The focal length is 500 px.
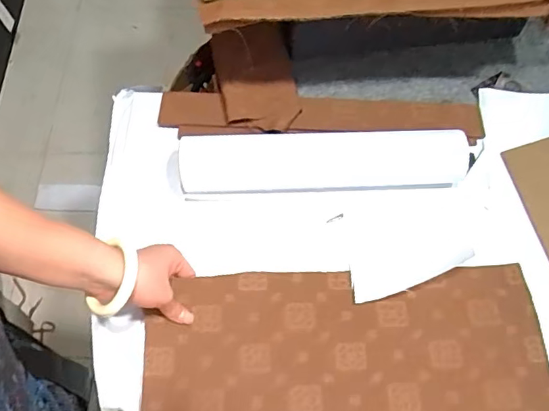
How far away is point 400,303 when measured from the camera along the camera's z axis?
59.5 cm

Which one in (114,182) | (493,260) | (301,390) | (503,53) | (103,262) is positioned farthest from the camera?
(503,53)

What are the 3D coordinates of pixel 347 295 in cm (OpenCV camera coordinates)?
(8.6, 10.7, 59.6)

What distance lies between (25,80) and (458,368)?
159.4 centimetres

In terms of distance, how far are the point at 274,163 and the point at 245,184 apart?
4.7cm

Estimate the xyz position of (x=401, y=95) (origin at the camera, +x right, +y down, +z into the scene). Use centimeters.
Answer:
(18.3, -15.8, 72.4)

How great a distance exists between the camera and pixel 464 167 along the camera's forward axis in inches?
25.97

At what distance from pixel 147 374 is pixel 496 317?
403 millimetres

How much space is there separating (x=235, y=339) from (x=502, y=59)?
55.8cm

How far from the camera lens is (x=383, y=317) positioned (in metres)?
0.588

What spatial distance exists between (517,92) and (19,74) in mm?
1531

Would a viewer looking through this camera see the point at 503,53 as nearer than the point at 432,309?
No

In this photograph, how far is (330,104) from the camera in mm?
706

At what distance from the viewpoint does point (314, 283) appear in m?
0.604

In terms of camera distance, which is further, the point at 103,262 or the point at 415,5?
the point at 415,5

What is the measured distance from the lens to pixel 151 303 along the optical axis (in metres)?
0.522

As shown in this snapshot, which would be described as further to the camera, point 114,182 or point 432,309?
point 114,182

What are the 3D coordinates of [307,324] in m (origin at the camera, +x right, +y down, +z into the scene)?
(0.038, 0.138, 0.582)

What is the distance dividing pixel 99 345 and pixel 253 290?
184mm

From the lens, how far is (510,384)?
0.560 meters

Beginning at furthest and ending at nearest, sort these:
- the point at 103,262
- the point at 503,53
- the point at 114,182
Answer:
the point at 503,53, the point at 114,182, the point at 103,262

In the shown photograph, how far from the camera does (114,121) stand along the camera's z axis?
732 millimetres

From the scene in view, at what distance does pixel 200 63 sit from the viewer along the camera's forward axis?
1.389 metres
